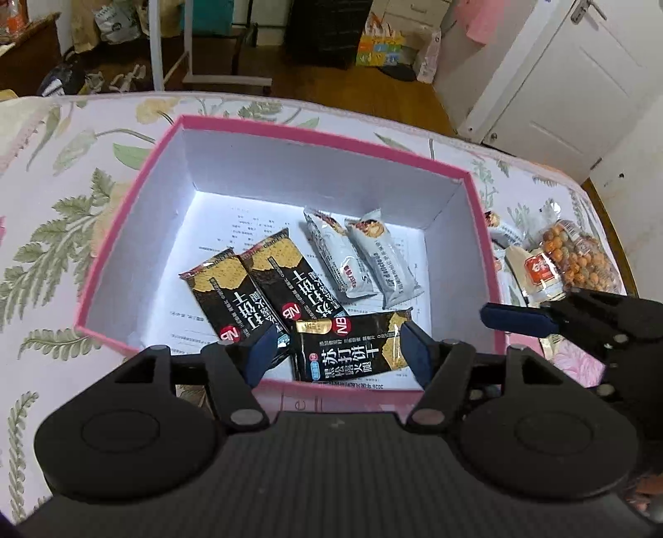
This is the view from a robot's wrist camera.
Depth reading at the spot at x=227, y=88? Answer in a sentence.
The depth of the spot at x=227, y=88 is 108.5 cm.

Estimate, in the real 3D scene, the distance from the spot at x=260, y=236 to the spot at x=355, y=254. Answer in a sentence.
Taking depth into account, the spot at x=260, y=236 and the spot at x=355, y=254 are 9.9 cm apart.

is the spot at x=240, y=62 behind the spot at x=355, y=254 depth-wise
Yes

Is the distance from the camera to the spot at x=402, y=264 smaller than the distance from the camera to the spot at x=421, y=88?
Yes

